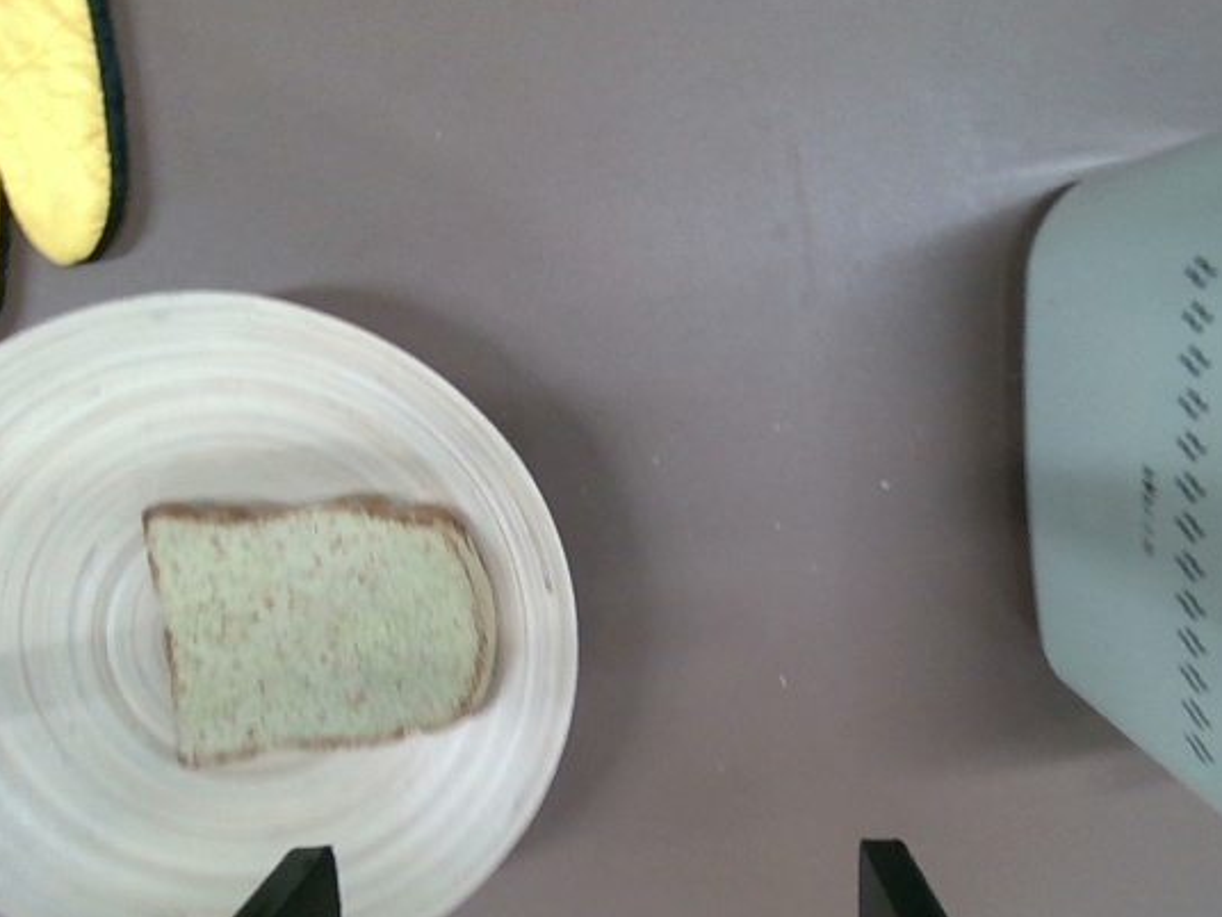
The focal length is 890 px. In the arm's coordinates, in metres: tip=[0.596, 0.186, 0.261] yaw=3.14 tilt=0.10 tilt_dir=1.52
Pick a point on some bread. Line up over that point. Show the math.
Bread: pixel (329, 623)
Going straight down, the gripper lands at: (631, 540)
Offset right in the picture ≈ -0.140 m
Offset up in the picture ≈ -0.031 m
Picture right, in the arm's axes = (cos(yaw), sin(yaw)) = (cos(3.14), sin(3.14)) = (-1.000, 0.002)
Picture up, in the arm's axes = (-sin(yaw), cos(yaw)) = (-0.002, -1.000)
Move = offset right * picture right + offset up * picture up = -0.140 * (-1.000, 0.002) + (-0.031) * (-0.002, -1.000) = (0.140, 0.031) m
New position = tip + move = (0.596, 0.186) + (0.140, 0.031) = (0.736, 0.217) m
Length of the move = sqrt(0.140^2 + 0.031^2) = 0.143 m
Lined up already (within 0.02 m)? 0.143 >= 0.02, so no
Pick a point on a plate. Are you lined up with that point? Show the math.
Plate: pixel (67, 820)
Going straight down, the gripper lands at: (631, 540)
Offset right in the picture ≈ -0.278 m
Offset up in the picture ≈ -0.129 m
Picture right, in the arm's axes = (cos(yaw), sin(yaw)) = (cos(3.14), sin(3.14)) = (-1.000, 0.002)
Picture up, in the arm's axes = (-sin(yaw), cos(yaw)) = (-0.002, -1.000)
Move = offset right * picture right + offset up * picture up = -0.278 * (-1.000, 0.002) + (-0.129) * (-0.002, -1.000) = (0.278, 0.128) m
New position = tip + move = (0.596, 0.186) + (0.278, 0.128) = (0.874, 0.314) m
Length of the move = sqrt(0.278^2 + 0.128^2) = 0.306 m
Lined up (within 0.02 m)? 0.306 >= 0.02, so no
